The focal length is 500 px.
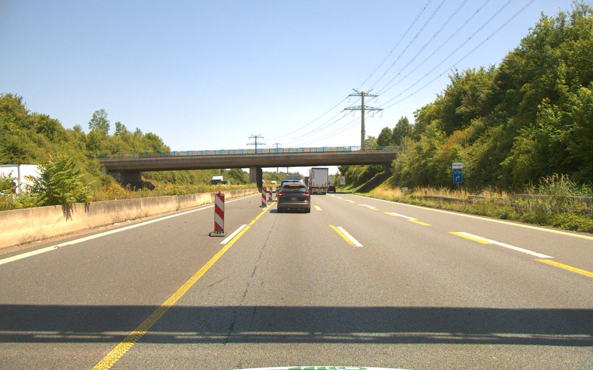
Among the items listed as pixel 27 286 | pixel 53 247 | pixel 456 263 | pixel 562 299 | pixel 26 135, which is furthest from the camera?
pixel 26 135

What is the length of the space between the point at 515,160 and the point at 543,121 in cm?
340

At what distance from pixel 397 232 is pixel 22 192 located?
36.2 feet

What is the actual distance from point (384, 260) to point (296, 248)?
8.31 feet

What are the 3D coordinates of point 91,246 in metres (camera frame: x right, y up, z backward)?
(-4.95, -1.45, -11.75)

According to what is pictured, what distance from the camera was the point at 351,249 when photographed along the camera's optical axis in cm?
1178

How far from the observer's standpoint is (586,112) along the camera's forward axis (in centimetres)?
2588

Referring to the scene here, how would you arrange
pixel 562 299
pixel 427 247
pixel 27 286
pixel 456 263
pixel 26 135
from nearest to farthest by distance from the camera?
pixel 562 299, pixel 27 286, pixel 456 263, pixel 427 247, pixel 26 135

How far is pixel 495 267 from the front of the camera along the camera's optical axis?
937 cm

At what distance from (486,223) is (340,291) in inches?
618

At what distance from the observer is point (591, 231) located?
57.0 ft

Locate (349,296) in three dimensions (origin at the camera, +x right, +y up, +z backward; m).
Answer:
(0.66, -1.49, -6.81)

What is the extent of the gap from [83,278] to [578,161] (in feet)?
97.1

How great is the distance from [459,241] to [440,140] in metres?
45.3

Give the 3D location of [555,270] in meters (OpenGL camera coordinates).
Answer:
(4.72, -1.57, -9.26)

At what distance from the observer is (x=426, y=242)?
13555mm

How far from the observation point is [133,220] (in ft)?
63.8

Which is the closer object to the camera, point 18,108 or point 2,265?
point 2,265

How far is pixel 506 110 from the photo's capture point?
45.2 metres

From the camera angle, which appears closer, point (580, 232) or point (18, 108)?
point (580, 232)

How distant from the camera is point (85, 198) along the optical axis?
1589 cm

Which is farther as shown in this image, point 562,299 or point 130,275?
point 130,275

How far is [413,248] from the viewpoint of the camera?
12182 millimetres
